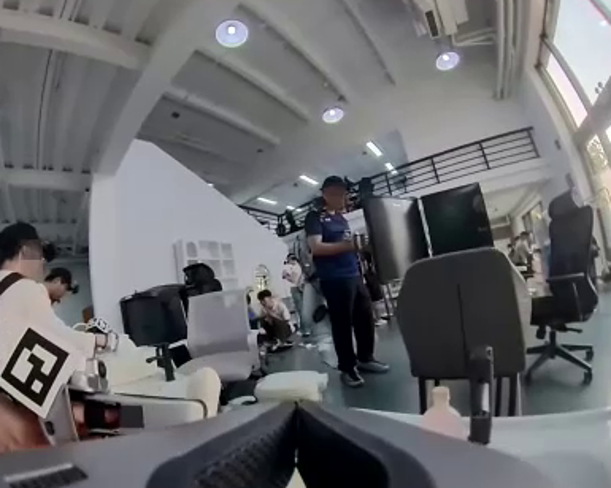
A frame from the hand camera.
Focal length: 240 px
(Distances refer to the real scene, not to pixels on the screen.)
Point x=176, y=420 lies at a distance from point x=272, y=114 of about 7.7 meters.
Point x=411, y=338 sits 0.7 meters from the camera.
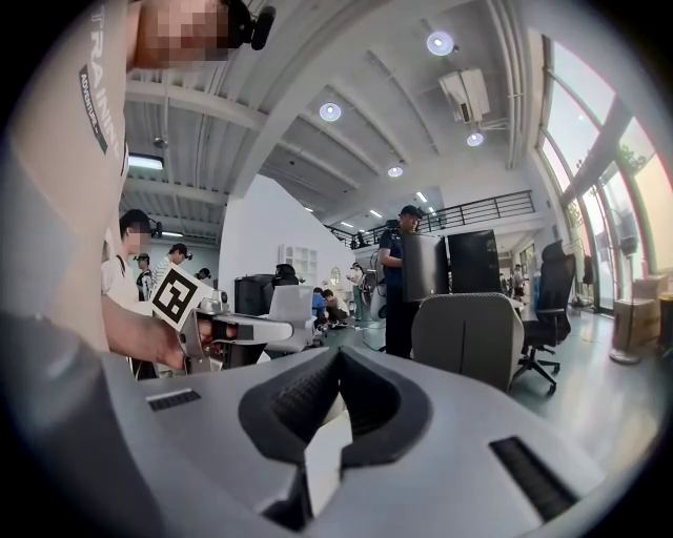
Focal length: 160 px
Point x=211, y=188 lies at a distance from point x=474, y=192 of about 7.3 meters.
Point x=211, y=188 sits 2.2 meters from the camera.
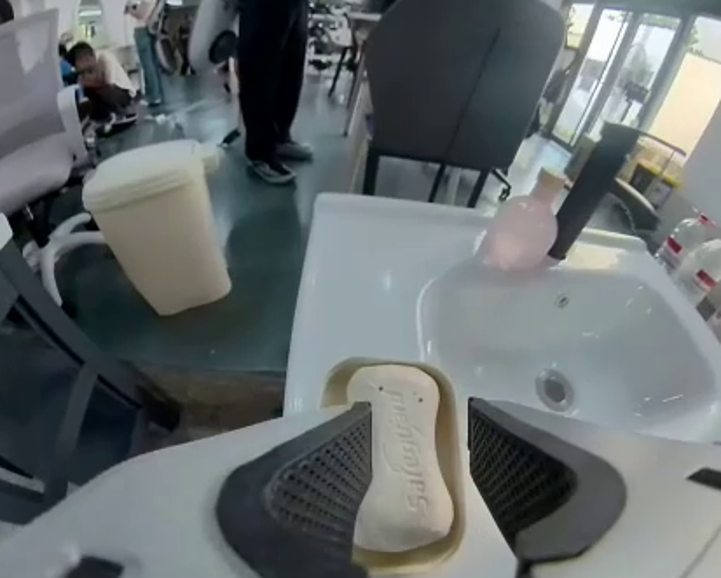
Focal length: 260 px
Point x=643, y=322 lies at a distance from point x=260, y=381 of about 0.8 meters.
Point x=201, y=201 sits 0.6 meters from the camera.
